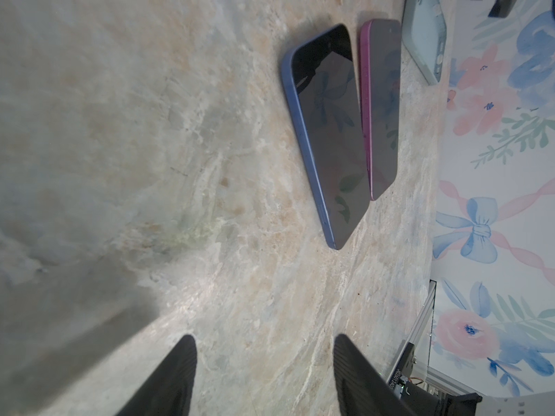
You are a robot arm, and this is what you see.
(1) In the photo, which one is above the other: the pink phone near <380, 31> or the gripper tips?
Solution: The pink phone near <380, 31>
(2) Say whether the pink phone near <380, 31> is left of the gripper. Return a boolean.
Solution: False
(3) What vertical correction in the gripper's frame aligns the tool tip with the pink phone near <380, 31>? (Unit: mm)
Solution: up 128
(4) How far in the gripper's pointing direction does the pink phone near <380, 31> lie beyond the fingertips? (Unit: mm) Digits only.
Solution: 173
